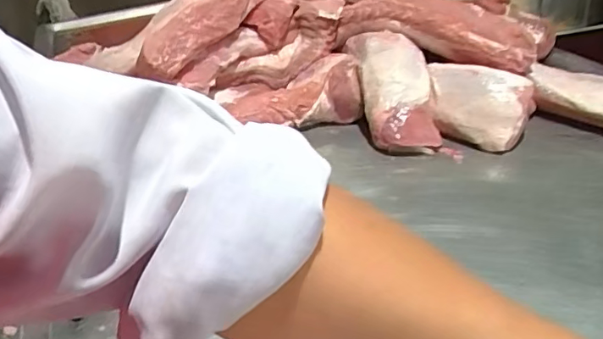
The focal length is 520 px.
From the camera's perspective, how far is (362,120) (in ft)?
3.35

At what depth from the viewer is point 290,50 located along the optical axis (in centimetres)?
112.1

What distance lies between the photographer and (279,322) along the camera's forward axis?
9.39 inches

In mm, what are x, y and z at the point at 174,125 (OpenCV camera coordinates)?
(-57, -20, 235)

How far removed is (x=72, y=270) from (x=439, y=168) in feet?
2.50

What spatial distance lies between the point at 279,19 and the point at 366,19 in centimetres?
18.2

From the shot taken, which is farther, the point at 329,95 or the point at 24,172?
the point at 329,95

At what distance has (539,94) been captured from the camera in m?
0.97

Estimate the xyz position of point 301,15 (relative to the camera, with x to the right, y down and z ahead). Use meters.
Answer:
(-0.001, -0.330, 1.121)

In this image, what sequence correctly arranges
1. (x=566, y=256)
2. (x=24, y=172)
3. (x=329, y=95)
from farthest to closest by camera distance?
1. (x=329, y=95)
2. (x=566, y=256)
3. (x=24, y=172)

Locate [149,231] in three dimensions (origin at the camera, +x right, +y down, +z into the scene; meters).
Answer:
(-0.065, 0.027, 0.223)

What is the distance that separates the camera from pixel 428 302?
235 mm

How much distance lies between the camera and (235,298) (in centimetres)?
22.0

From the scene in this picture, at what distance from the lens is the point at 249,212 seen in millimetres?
222

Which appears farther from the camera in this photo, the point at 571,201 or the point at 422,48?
the point at 422,48

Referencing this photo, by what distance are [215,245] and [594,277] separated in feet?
1.93

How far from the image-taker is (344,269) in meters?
0.23

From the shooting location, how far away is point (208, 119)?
247 millimetres

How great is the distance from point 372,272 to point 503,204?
0.62 m

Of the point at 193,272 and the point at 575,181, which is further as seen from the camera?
the point at 575,181

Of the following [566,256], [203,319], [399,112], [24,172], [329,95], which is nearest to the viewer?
[24,172]

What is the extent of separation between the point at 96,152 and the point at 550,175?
82.1 cm

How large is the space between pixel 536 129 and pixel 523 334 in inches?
32.74
